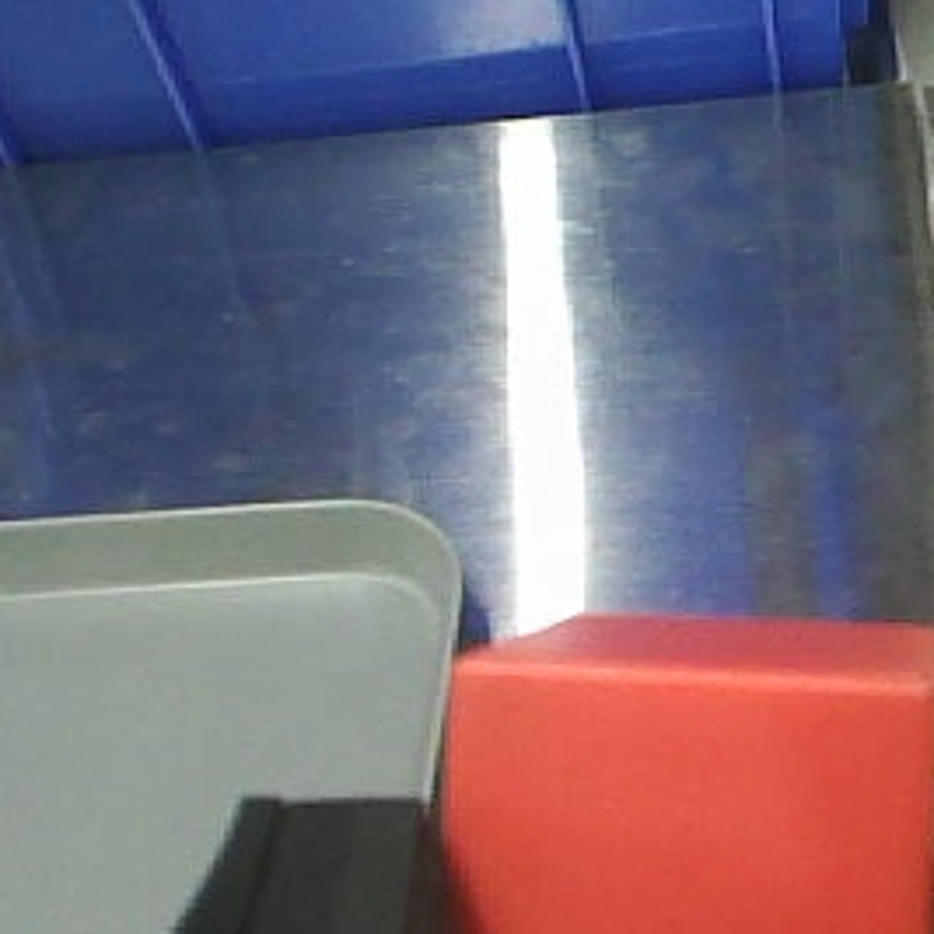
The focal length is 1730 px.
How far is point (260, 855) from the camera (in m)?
0.10
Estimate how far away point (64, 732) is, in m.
0.40
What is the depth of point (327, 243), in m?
0.54
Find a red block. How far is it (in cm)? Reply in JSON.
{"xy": [683, 799], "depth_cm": 10.8}
